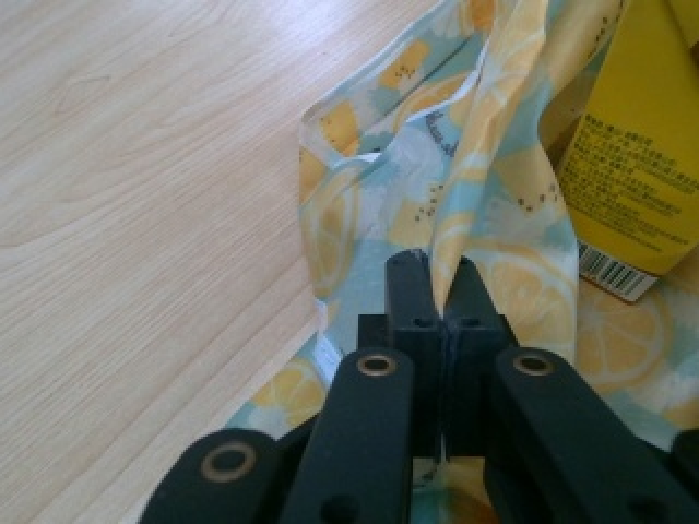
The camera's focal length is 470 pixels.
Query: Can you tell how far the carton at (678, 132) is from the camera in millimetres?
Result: 107
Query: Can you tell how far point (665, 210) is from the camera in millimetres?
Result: 126
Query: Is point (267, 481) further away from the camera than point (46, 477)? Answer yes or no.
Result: No
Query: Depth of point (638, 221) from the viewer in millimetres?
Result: 133
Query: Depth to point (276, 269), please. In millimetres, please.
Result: 185
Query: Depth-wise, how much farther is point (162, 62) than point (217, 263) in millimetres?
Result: 55
